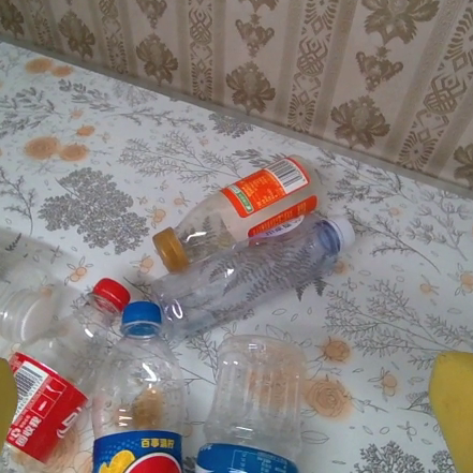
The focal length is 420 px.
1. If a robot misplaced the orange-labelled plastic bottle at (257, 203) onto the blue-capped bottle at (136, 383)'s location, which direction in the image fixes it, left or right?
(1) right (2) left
(1)
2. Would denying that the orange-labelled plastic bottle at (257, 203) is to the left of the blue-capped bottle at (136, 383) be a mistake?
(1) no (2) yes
(1)
